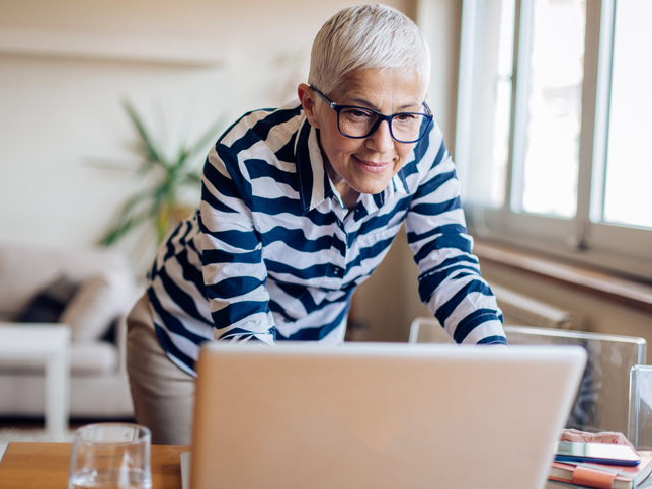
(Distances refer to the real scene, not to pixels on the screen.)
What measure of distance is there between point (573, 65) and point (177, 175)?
2.48 metres

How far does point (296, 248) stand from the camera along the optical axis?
1194mm

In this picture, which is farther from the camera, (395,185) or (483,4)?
(483,4)

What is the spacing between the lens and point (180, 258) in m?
1.40

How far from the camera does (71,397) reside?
325cm

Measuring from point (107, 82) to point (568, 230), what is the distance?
9.96 ft

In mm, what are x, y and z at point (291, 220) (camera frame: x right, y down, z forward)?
(-63, -44, 1169)

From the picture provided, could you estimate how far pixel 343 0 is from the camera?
4.25m

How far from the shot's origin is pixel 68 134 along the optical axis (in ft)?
13.8

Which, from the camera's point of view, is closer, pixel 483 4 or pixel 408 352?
pixel 408 352

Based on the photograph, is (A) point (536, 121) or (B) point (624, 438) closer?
(B) point (624, 438)

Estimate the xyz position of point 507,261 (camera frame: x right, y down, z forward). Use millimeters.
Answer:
(748, 71, 2681)

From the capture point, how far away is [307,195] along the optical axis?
1.16 meters

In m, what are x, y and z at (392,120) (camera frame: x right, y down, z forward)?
(0.10, -0.19, 0.98)

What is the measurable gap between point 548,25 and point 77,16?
289cm

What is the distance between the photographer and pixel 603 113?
2.36 metres

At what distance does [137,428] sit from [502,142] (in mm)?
2985

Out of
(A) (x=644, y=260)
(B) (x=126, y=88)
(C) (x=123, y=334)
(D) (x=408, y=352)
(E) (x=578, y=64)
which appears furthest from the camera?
(B) (x=126, y=88)

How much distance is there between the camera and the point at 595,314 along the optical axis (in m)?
2.05

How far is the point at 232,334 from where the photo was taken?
1012 millimetres

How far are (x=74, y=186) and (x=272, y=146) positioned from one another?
11.3 feet

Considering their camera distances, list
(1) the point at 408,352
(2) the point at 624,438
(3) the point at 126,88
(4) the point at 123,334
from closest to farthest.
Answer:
1. (1) the point at 408,352
2. (2) the point at 624,438
3. (4) the point at 123,334
4. (3) the point at 126,88

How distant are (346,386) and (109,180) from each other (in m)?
3.96
